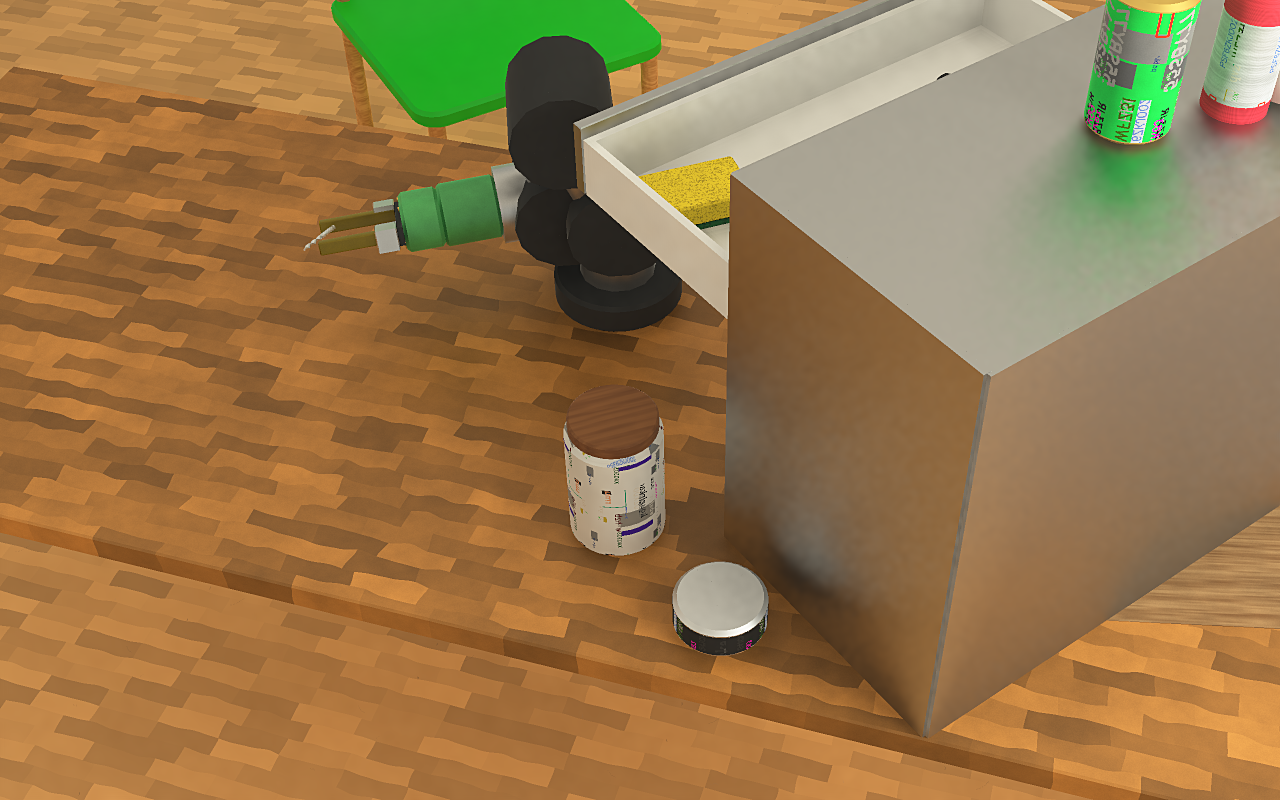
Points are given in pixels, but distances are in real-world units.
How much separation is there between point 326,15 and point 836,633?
8.438 ft

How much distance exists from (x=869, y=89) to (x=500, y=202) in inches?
15.35

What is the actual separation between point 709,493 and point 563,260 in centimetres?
31.3

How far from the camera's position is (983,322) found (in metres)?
1.107

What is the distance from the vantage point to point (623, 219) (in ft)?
4.751

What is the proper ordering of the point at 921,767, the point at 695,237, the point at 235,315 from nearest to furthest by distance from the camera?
the point at 695,237 → the point at 235,315 → the point at 921,767

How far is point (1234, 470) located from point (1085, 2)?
7.803 ft

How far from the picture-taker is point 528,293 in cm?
178.4

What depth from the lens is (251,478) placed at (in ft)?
5.234

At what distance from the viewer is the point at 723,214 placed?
4.726ft

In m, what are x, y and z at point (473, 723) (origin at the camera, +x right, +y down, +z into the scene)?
(-0.231, 0.448, 2.255)

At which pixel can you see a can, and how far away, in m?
[720,608], 1.422 m

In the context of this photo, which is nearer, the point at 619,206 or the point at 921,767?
the point at 619,206

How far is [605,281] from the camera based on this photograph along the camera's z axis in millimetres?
1722

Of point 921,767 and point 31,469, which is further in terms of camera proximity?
point 921,767

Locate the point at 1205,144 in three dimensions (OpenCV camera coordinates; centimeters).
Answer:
(43.3, -19.6, 124.6)

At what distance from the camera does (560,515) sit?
1551 millimetres

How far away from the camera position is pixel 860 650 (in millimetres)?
1389
